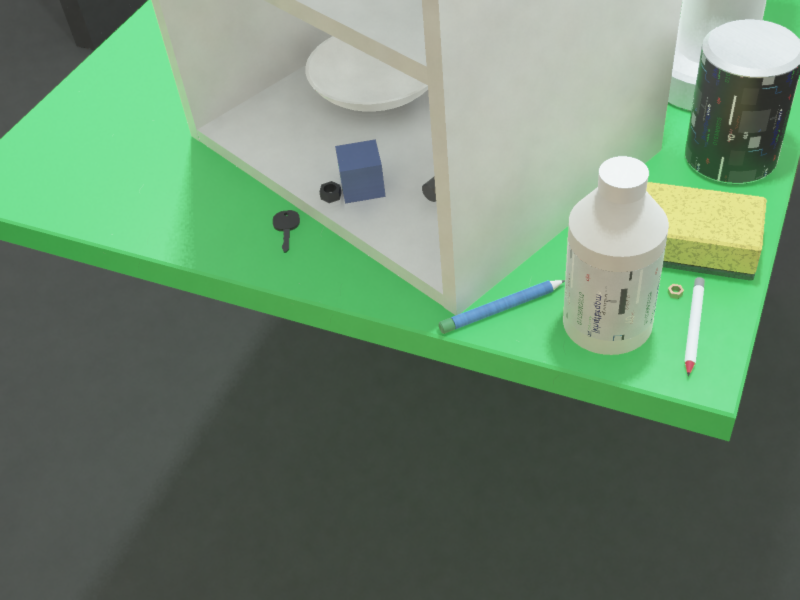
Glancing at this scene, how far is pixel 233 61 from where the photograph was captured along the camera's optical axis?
2.871 feet

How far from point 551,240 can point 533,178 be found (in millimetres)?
81

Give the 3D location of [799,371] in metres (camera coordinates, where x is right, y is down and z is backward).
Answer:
(0.575, 0.103, -1.417)

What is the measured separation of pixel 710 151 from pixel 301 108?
1.175ft

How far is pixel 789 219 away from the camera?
1629mm

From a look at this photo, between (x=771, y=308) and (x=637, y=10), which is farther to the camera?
(x=771, y=308)

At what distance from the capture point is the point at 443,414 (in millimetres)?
1417

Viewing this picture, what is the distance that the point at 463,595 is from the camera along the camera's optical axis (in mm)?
1227

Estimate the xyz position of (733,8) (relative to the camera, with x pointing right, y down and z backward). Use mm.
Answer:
(273, -238, -806)

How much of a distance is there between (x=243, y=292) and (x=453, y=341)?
0.579ft

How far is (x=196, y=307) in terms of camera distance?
160.3 cm

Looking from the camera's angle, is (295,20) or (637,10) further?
(295,20)

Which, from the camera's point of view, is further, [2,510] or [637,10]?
[2,510]

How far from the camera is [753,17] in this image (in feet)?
2.686

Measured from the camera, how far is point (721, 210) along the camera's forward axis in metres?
0.729

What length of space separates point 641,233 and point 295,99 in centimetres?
40.5

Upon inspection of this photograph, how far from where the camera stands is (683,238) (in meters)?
0.714
